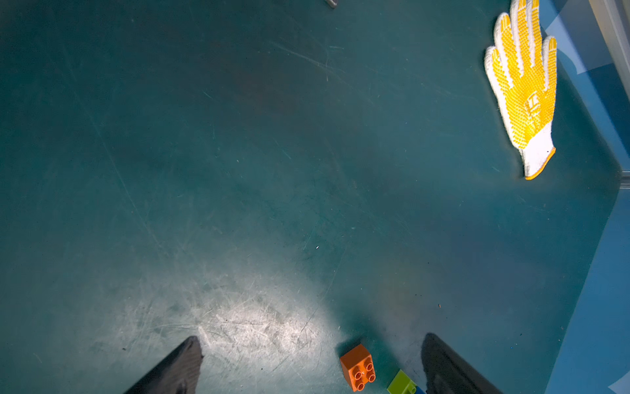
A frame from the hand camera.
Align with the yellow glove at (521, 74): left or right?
Right

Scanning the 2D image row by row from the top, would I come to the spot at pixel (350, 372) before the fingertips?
No

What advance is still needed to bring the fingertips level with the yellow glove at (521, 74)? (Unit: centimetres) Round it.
About 27 centimetres

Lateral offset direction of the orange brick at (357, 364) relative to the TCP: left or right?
Right

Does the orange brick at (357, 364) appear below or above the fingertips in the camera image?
Below

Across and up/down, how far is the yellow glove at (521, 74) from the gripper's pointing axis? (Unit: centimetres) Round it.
Right: 28 centimetres / up: 10 centimetres

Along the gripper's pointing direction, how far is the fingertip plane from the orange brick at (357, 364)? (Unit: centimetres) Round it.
About 8 centimetres

